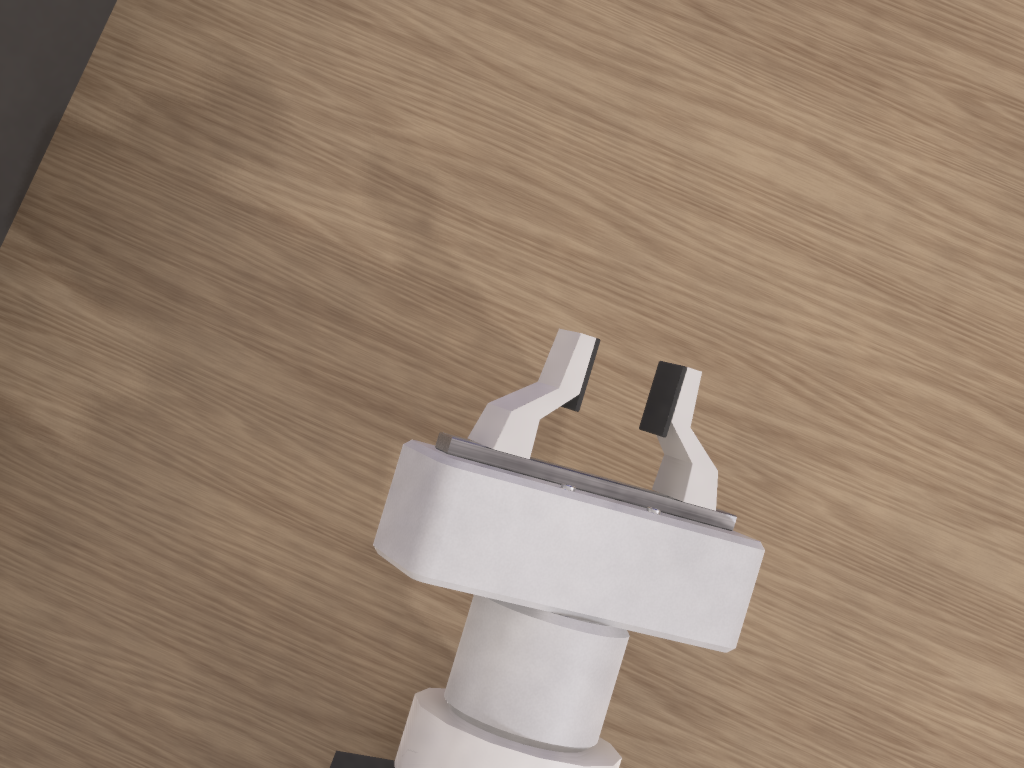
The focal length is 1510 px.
1. In this picture, how far from the camera is the point at <218, 221> in m? A rough figure will do. Format: JSON
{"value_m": 0.63}
2. What's the depth of the point at <378, 220> in this frame in m? A rough figure will do. Format: JSON
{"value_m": 0.63}
3. The point at <378, 220> is how far from the point at <687, 575> in m? A rough figure will do. Format: JSON
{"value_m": 0.21}
4. Is the distance from the camera to the point at <958, 764> greater than the distance to the point at <687, 575>? Format: JSON
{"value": true}
